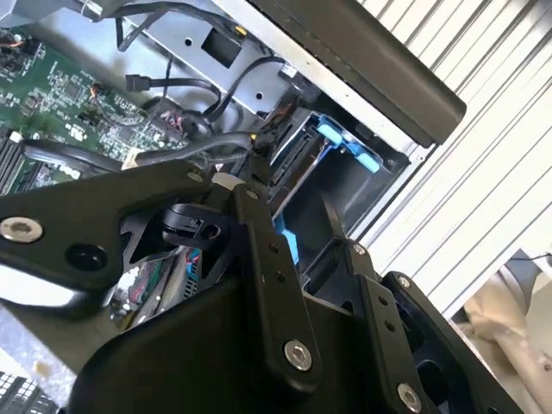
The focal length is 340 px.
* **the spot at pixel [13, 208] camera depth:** 6.5 cm
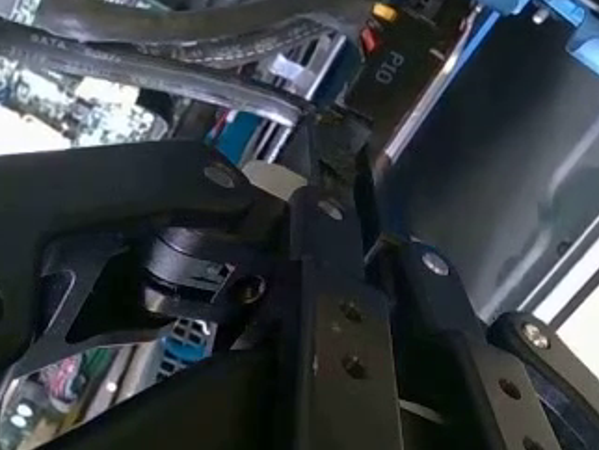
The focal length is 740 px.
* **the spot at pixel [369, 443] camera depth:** 7.4 cm
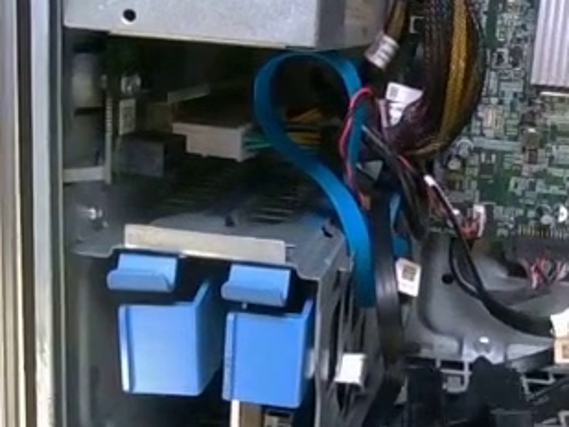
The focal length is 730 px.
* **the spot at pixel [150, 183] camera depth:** 23.6 cm
